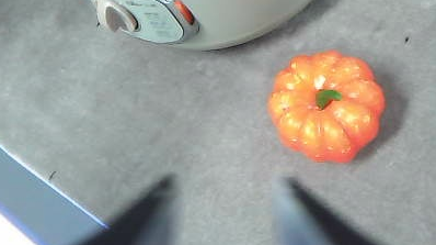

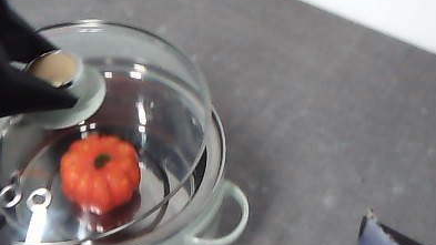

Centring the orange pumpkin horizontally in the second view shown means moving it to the right.
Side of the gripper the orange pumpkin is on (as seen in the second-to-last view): right
